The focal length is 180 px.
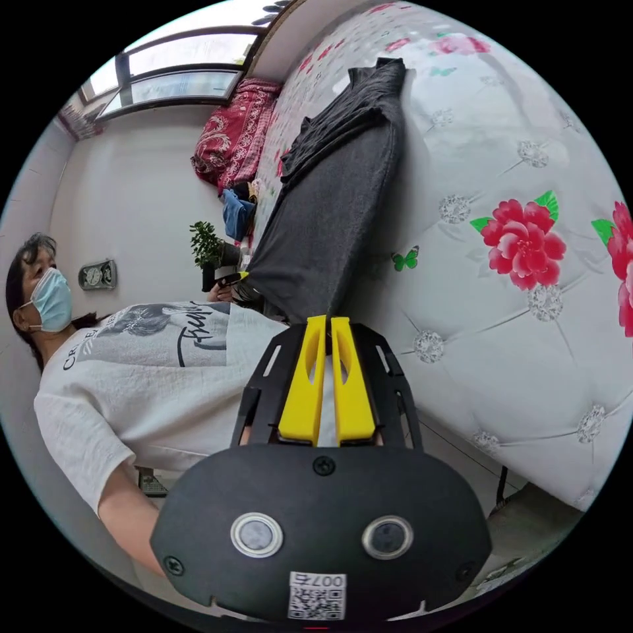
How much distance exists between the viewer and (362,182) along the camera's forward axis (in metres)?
0.193

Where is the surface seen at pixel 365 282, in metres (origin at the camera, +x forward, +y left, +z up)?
(0.215, -0.057, 0.051)

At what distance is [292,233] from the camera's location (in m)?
0.376

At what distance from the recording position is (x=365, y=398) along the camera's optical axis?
2.73 inches

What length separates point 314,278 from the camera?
1.014ft

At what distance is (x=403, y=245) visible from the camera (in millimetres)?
166

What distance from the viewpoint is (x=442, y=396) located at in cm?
13.4

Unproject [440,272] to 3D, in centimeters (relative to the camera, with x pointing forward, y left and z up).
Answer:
(13.7, -10.7, 4.6)

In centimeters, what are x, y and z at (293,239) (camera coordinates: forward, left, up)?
(37.1, 5.4, 18.5)

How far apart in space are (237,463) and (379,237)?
0.224 metres

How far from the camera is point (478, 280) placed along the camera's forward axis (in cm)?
10.9

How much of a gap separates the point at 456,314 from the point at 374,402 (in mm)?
115

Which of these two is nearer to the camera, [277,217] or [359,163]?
[359,163]

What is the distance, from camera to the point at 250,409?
0.067m

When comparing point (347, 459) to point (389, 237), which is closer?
point (347, 459)

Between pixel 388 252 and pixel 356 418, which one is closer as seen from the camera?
pixel 356 418

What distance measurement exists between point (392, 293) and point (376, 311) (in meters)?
0.030

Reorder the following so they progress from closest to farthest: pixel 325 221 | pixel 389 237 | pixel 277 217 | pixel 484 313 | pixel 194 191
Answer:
pixel 484 313
pixel 389 237
pixel 325 221
pixel 277 217
pixel 194 191

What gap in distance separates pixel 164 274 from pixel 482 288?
1.974 meters

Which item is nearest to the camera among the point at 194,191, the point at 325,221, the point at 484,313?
the point at 484,313

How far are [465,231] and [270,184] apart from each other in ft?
2.535

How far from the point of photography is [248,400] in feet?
0.230

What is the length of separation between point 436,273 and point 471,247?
4.0 centimetres
